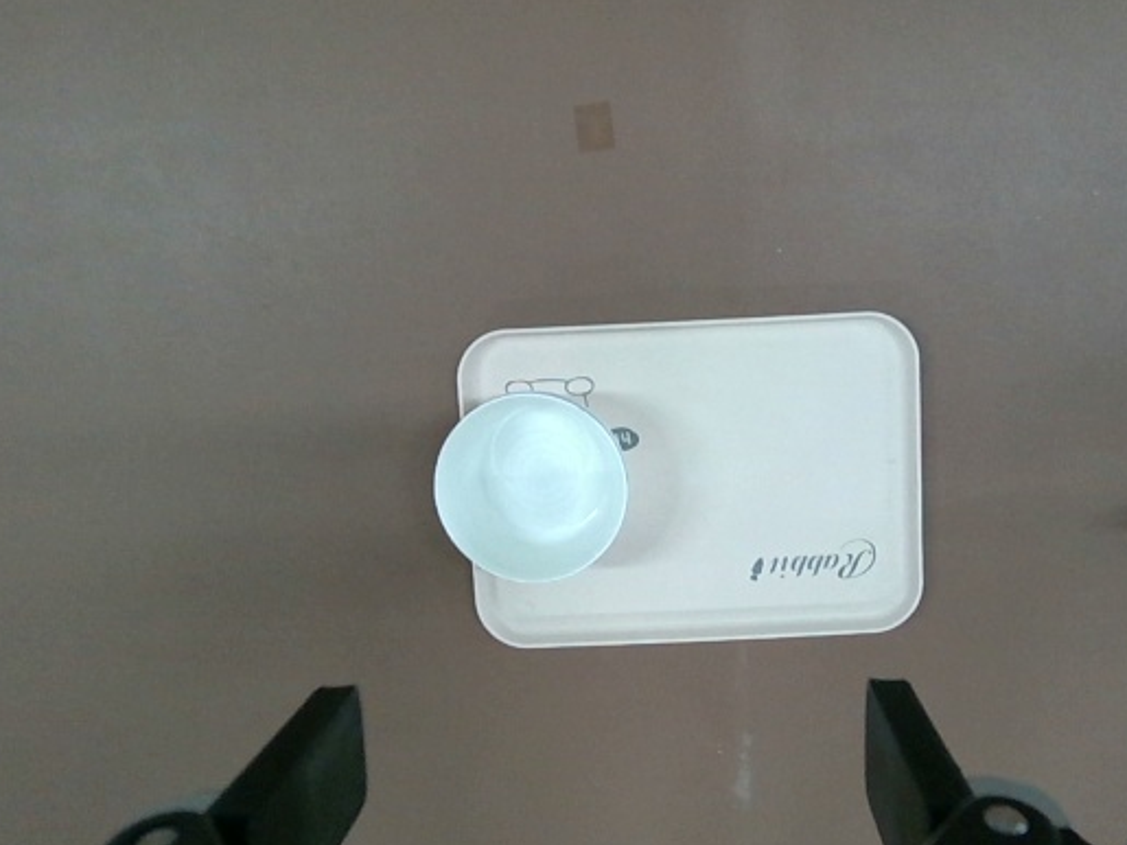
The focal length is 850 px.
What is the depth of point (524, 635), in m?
0.591
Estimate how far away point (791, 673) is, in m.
0.594
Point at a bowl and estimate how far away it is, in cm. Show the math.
Location: (528, 482)
Endpoints: (434, 488), (626, 488)
Size in the image = 626 − 434 = 192 px
Real size ≈ 11.9 cm
Depth = focal length × real size ÷ size in the image = 850 × 11.9 ÷ 192 = 52.7 cm
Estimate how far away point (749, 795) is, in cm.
60.5
